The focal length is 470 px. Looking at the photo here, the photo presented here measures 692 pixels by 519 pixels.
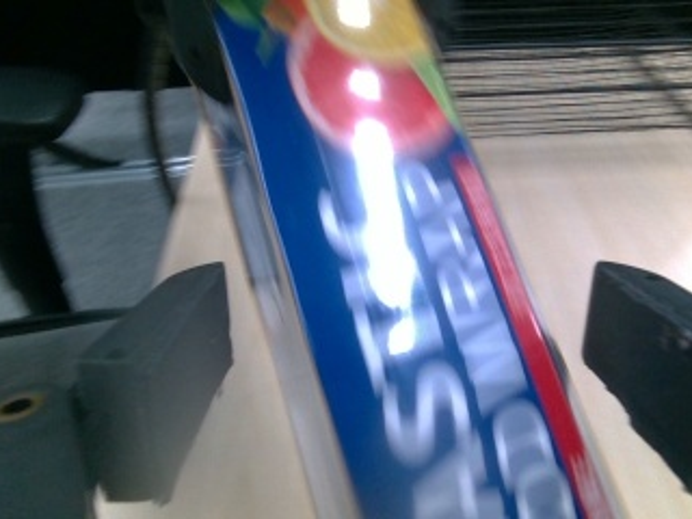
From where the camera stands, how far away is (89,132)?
161.3 centimetres

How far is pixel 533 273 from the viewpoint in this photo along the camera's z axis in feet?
1.086

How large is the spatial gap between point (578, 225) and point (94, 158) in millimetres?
1531

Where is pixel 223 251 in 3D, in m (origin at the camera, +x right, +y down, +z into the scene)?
(-0.090, -0.006, 0.352)

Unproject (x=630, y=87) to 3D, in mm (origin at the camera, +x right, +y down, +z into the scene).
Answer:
(317, -192, 506)

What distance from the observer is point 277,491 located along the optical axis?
238mm

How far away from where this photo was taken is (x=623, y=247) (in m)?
0.346

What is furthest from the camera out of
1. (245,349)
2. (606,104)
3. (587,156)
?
(606,104)

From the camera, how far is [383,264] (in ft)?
0.294

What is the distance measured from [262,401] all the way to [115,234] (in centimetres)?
115.2

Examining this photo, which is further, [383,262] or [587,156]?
[587,156]

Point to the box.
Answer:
[396,325]

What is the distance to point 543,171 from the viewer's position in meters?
0.412

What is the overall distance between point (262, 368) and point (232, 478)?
0.209ft

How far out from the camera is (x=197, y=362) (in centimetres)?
8.2

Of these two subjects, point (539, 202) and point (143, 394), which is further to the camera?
point (539, 202)

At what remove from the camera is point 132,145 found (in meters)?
1.559

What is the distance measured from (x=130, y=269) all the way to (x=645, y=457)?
1168 millimetres
